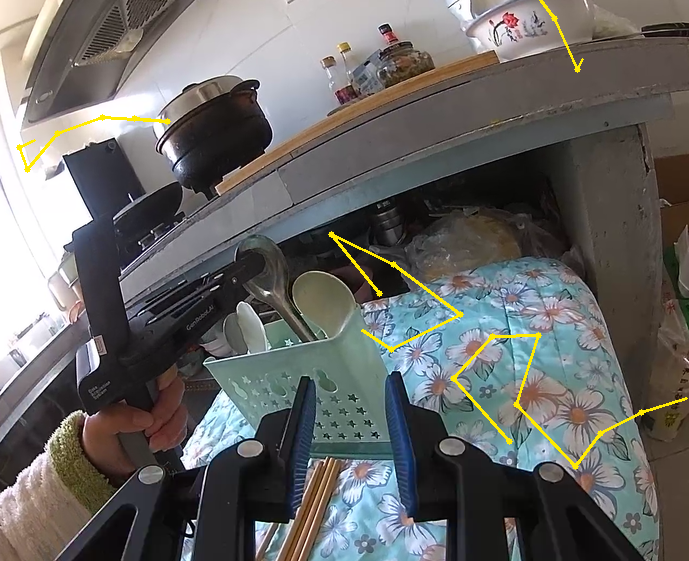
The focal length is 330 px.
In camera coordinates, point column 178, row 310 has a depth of 0.20 metres.
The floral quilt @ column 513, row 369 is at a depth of 0.30 metres.
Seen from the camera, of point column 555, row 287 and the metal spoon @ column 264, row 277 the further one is point column 555, row 287.
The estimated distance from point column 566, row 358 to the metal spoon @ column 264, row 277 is 0.30 metres.
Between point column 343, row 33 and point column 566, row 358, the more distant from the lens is point column 343, row 33.
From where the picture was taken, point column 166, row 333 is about 0.18 metres away.
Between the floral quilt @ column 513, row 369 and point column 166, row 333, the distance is 0.31 metres.
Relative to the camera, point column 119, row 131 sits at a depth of 1.19 metres.
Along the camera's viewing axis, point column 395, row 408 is 0.10 metres out.
